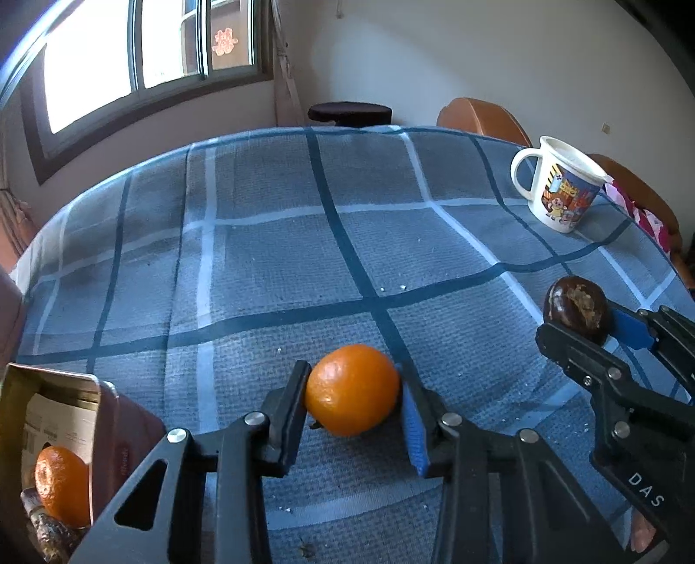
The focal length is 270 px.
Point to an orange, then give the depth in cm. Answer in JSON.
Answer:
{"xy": [352, 389], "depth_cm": 9.3}

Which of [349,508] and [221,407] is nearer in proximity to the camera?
[349,508]

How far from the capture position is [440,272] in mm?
181

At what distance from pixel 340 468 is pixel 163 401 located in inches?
3.91

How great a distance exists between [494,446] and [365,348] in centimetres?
6.3

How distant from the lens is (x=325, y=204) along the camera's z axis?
223 mm

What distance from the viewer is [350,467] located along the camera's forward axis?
0.327 ft

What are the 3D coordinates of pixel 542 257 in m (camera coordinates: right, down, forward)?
(0.184, -0.040, 0.205)

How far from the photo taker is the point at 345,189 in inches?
9.21

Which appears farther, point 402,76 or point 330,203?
point 402,76

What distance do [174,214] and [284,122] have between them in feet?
7.253

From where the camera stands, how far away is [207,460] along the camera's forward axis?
0.062m

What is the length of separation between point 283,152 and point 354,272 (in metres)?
0.149

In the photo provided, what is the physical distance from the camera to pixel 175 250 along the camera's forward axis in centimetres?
18.1

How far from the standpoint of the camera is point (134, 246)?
17.9 centimetres

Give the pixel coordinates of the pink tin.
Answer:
(65, 438)

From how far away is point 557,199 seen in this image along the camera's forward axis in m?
0.220

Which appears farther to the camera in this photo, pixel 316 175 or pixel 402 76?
pixel 402 76

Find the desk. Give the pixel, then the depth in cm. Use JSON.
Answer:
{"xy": [278, 269], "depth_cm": 17.4}

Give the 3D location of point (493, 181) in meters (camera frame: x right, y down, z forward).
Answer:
(0.176, -0.144, 0.271)
